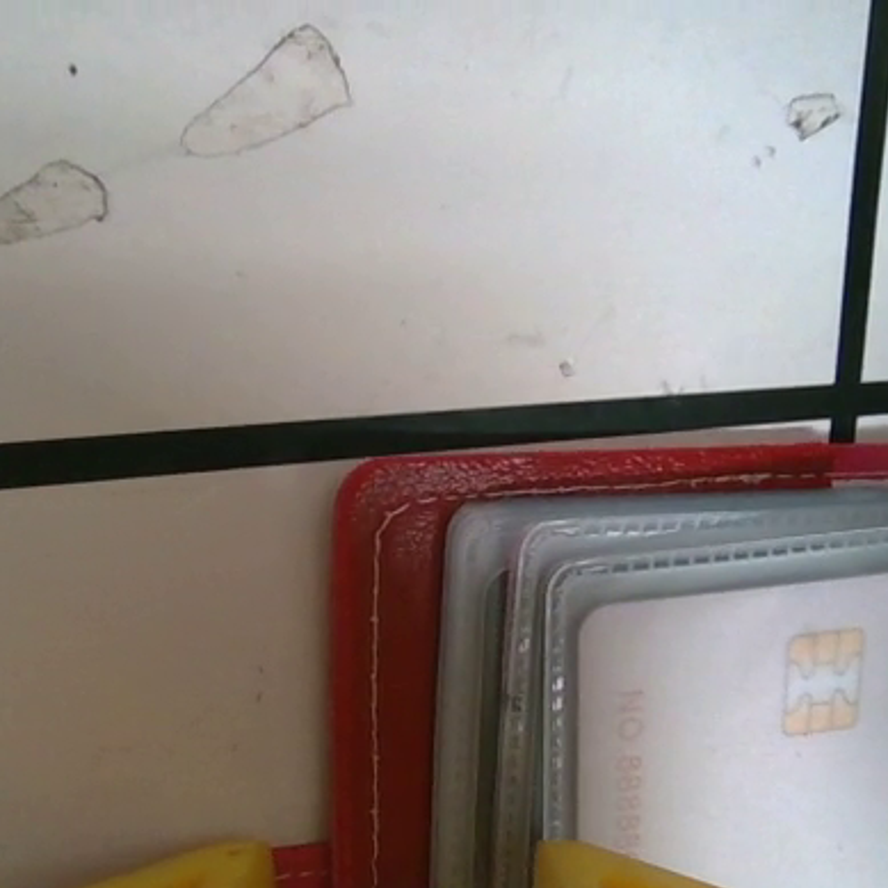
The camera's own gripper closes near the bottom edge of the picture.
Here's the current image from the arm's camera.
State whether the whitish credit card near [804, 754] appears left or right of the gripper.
Right
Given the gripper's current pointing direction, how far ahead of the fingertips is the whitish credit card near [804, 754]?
0.006 meters
